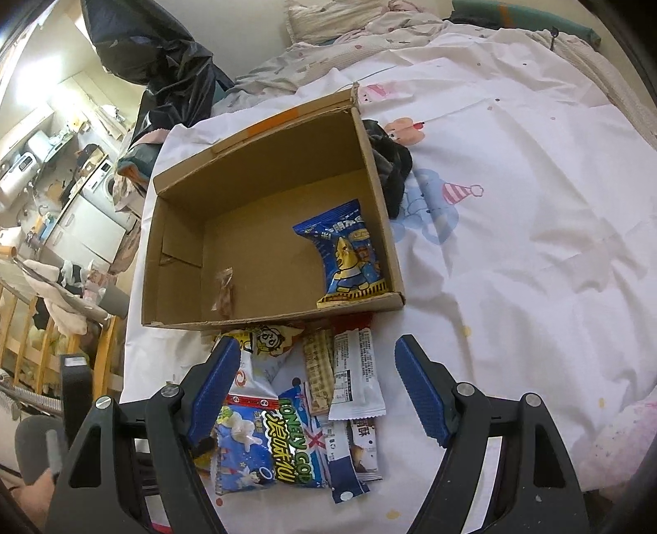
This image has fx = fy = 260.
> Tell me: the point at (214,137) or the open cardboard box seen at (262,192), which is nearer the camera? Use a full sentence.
In the comparison between the point at (214,137) and the open cardboard box seen at (262,192), the closer to the camera is the open cardboard box seen at (262,192).
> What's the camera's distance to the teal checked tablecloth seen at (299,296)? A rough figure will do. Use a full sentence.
I can't find the teal checked tablecloth in this picture.
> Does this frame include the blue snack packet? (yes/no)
Yes
